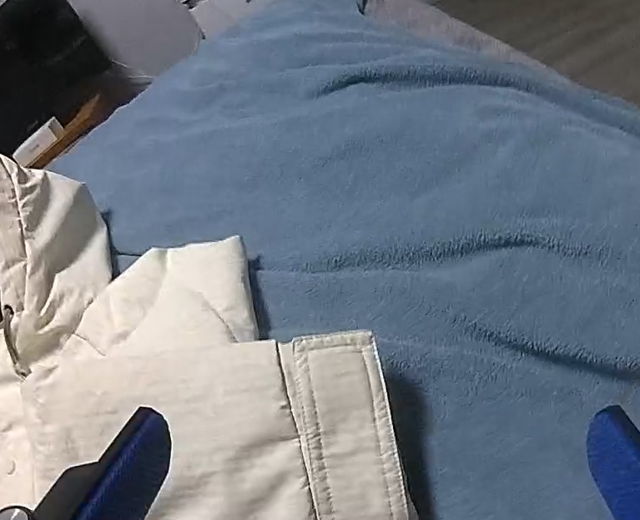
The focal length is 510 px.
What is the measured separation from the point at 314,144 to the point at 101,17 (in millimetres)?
1462

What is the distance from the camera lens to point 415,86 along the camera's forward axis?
1.417 ft

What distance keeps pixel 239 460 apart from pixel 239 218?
279mm

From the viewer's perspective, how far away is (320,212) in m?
0.412

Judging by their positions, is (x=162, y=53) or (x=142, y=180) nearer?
(x=142, y=180)

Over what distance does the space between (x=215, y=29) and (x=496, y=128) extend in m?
1.419

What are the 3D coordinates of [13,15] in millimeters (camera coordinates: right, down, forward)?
(-1040, -805, 1345)

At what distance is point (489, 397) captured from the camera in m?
0.262

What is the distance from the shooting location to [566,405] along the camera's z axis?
241 mm

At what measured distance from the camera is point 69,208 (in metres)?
0.550

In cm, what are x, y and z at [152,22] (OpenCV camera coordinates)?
(-58.4, -79.4, 154.5)

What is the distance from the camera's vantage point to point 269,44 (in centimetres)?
65.0

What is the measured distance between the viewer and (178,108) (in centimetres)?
73.9

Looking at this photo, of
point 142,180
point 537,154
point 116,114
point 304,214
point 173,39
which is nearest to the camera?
point 537,154

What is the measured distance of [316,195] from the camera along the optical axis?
42.4 centimetres

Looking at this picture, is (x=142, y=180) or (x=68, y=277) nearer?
(x=68, y=277)

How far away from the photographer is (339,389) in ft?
0.787

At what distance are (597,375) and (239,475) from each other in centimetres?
18.9

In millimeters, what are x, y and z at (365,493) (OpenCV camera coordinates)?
(19, 109, 223)

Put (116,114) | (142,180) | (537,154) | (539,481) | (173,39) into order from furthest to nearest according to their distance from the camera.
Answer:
(173,39)
(116,114)
(142,180)
(537,154)
(539,481)

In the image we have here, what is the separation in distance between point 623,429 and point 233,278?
1.045ft

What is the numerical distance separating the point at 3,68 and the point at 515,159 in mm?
1758

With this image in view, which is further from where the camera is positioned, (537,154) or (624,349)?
(537,154)
